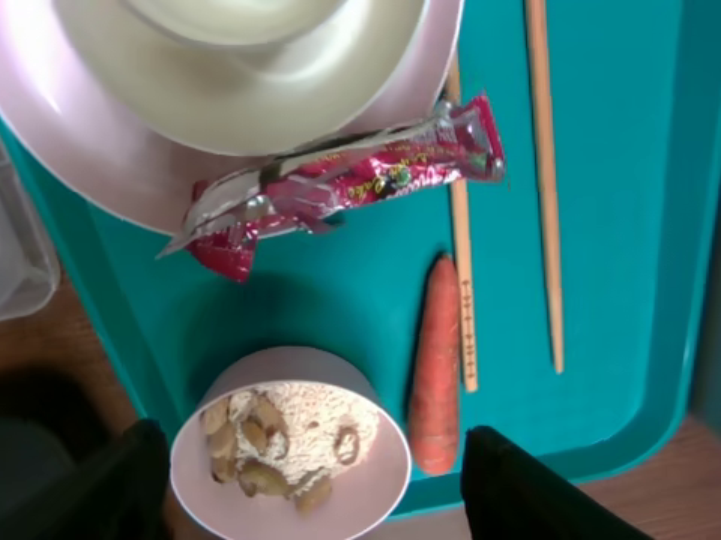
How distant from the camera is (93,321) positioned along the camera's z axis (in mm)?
227

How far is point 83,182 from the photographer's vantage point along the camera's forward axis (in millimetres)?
194

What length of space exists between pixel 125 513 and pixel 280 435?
0.602ft

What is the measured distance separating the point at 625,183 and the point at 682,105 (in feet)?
0.128

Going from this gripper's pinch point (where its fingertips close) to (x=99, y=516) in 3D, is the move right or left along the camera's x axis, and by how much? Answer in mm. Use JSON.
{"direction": "left", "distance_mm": 27}

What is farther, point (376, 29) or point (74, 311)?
point (74, 311)

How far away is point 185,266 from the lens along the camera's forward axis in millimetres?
235

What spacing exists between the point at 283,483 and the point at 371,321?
10.4 cm

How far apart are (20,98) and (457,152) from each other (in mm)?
167

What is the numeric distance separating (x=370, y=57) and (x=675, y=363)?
23.6 cm

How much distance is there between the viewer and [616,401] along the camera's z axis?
1.013ft

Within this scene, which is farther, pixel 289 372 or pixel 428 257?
pixel 428 257

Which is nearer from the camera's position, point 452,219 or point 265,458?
point 452,219

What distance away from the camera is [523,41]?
21.0cm

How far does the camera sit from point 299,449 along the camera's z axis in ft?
0.877

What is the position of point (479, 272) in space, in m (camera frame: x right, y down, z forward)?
(0.060, 0.001, 0.255)

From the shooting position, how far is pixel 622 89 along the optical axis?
0.737 feet

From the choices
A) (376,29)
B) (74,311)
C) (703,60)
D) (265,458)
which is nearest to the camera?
(376,29)

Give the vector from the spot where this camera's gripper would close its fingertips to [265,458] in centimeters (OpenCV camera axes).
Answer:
(-4.3, 6.9, 16.7)

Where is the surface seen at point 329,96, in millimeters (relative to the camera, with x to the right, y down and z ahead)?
(-13, -70, 197)

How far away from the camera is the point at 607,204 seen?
24.8 centimetres

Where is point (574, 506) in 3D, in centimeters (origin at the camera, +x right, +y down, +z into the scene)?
(2.7, 3.0, 6.5)

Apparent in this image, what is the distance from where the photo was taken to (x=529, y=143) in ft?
0.752

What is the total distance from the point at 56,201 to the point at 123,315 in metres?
0.065

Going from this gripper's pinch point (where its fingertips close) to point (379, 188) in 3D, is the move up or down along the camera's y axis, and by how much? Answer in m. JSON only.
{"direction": "up", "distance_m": 0.061}

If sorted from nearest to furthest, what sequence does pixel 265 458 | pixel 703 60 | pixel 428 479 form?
pixel 703 60, pixel 265 458, pixel 428 479

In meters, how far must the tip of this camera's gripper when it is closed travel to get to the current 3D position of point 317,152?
0.097
